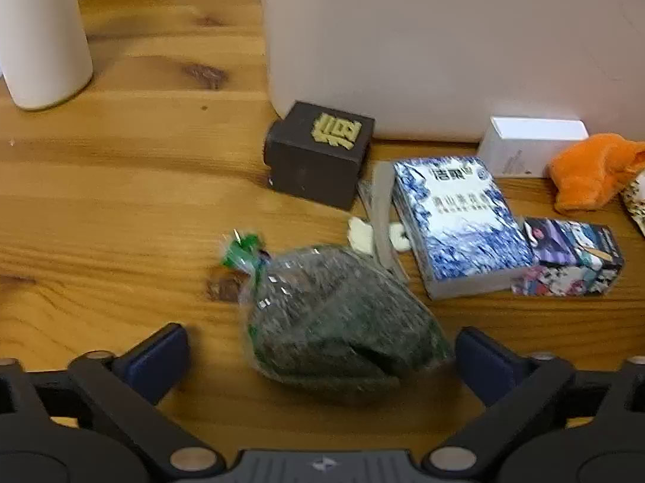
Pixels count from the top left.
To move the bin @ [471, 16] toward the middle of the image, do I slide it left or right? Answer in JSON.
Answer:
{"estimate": "left"}
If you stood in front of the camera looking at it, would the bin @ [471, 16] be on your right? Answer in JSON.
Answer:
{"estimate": "no"}
